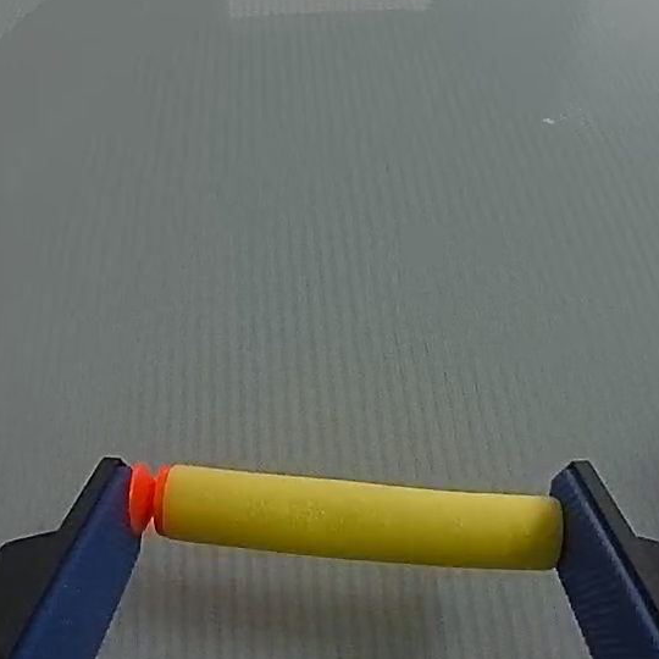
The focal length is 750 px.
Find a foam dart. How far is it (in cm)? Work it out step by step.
Position in the image: (358, 529)
Edges: (351, 562), (358, 481)
Apparent span = √((358 - 351)² + (562 - 481)²) = 81 px
Actual span ≈ 1.3 cm
Depth = focal length · actual span / apparent span = 750 · 1.3 / 81 = 12.0 cm
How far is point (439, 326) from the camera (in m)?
0.182
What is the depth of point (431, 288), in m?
0.190
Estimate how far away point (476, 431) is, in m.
0.164
